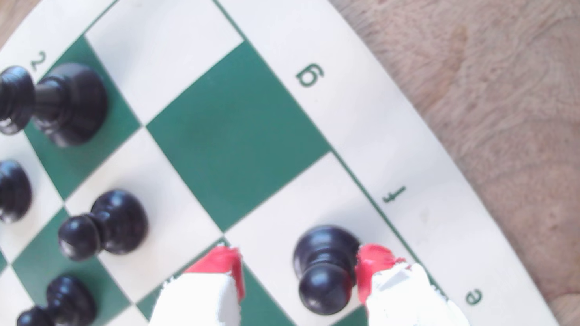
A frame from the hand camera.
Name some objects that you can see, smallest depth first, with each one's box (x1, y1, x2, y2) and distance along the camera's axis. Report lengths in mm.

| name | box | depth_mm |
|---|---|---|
| black chess piece | [294, 225, 360, 315] | 111 |
| black chess piece | [58, 190, 148, 261] | 119 |

